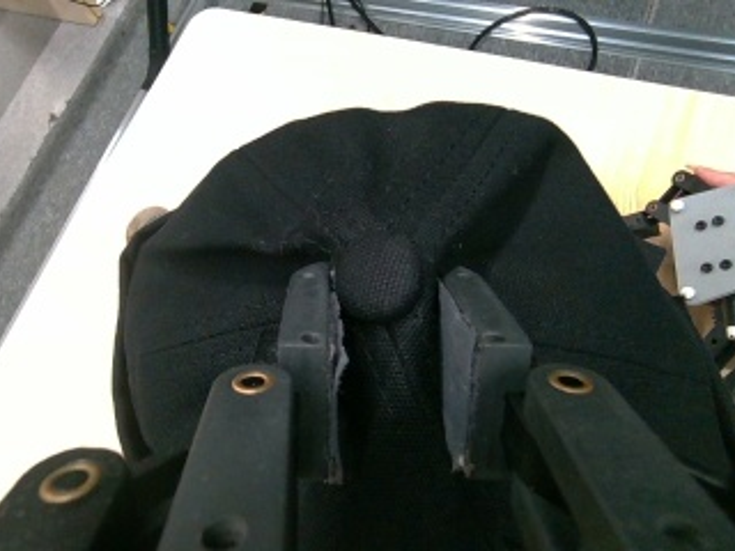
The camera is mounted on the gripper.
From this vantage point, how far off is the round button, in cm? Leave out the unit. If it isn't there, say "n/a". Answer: 9.6
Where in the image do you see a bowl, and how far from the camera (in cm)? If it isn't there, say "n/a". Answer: n/a
